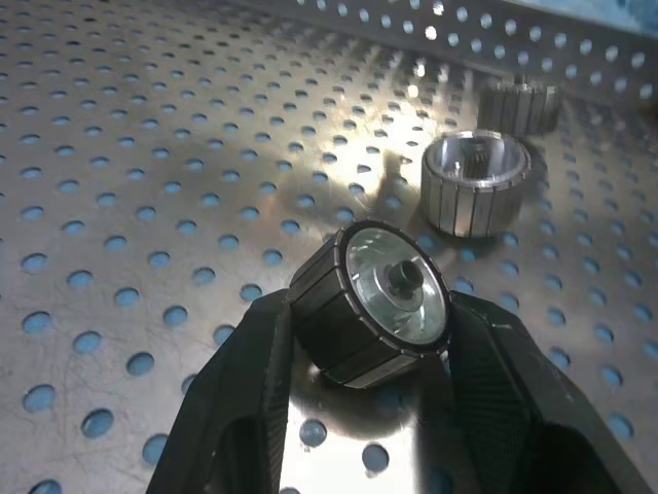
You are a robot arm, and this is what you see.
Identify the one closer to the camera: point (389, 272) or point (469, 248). Point (389, 272) is closer.
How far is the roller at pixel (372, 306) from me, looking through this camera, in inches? 3.6 inches from the camera.
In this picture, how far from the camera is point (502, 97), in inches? I'd estimate 7.4 inches.
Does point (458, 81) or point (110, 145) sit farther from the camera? Point (458, 81) lies farther out.
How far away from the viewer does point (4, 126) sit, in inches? Roughly 6.6 inches from the viewpoint.
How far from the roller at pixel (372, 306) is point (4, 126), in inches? It comes to 7.0 inches.
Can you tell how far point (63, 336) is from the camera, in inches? Approximately 4.2 inches.
